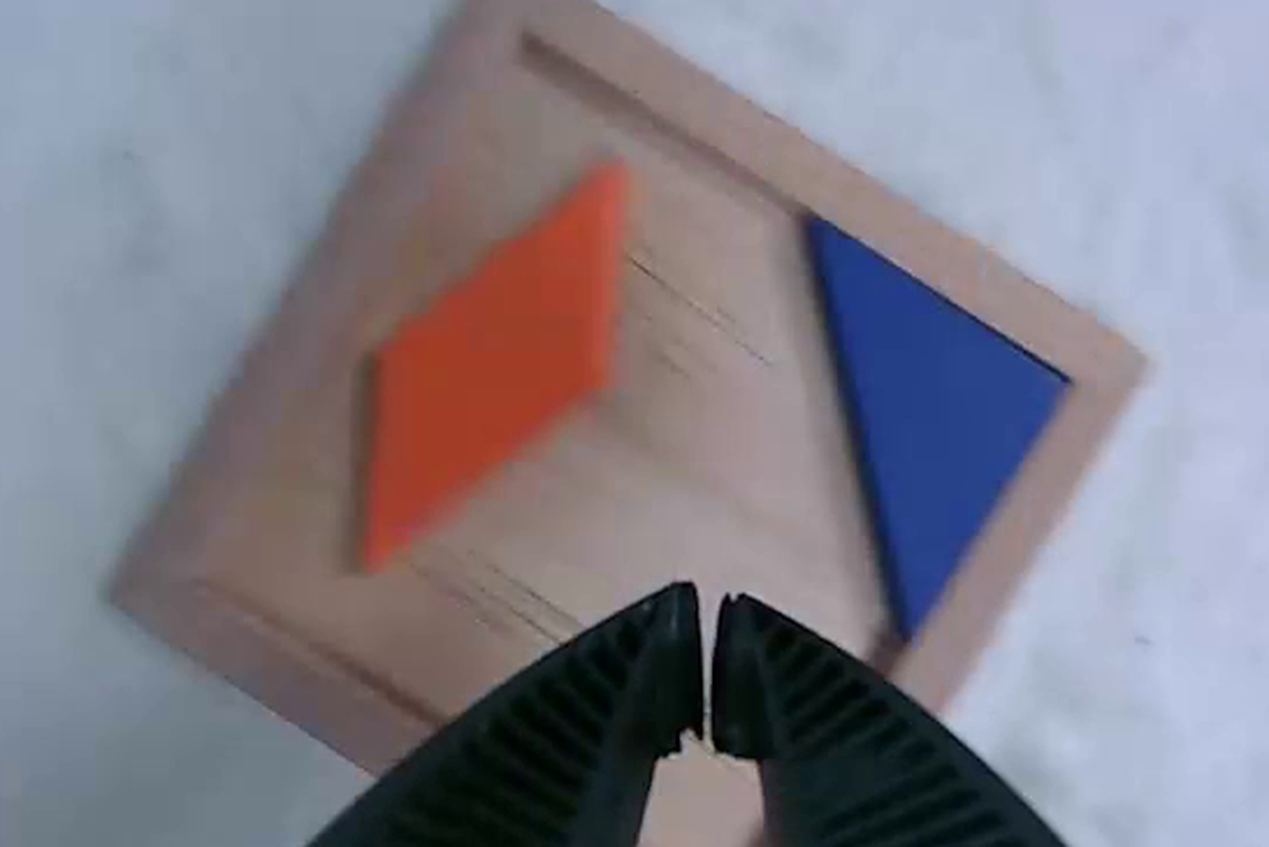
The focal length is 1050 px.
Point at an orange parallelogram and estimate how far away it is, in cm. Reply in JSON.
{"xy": [497, 358], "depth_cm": 17.4}
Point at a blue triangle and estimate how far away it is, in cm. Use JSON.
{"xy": [924, 402], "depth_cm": 17.1}
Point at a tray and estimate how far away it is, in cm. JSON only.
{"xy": [683, 451], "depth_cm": 17.5}
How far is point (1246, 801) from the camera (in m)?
0.174
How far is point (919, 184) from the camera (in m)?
0.177
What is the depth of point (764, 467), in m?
0.175
